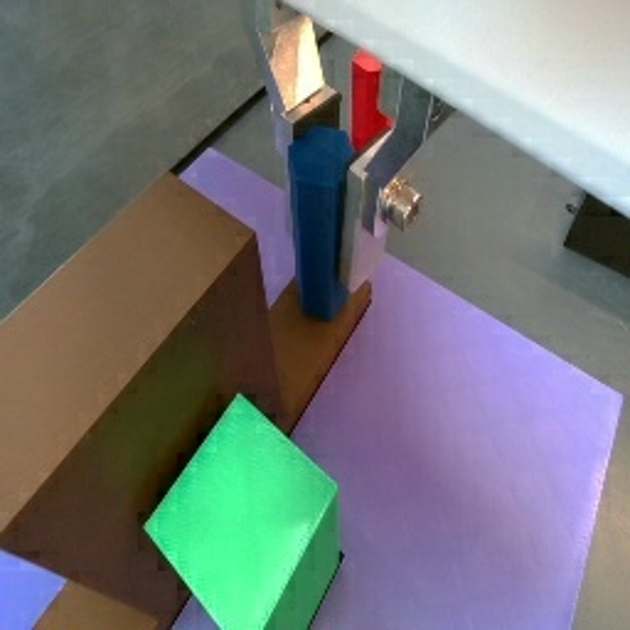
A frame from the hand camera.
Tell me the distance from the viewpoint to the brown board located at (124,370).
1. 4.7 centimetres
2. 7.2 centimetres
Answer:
2
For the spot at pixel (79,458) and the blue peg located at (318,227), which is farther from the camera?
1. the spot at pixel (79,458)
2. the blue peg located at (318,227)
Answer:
2
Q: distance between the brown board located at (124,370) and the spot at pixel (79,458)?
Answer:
1.4 centimetres
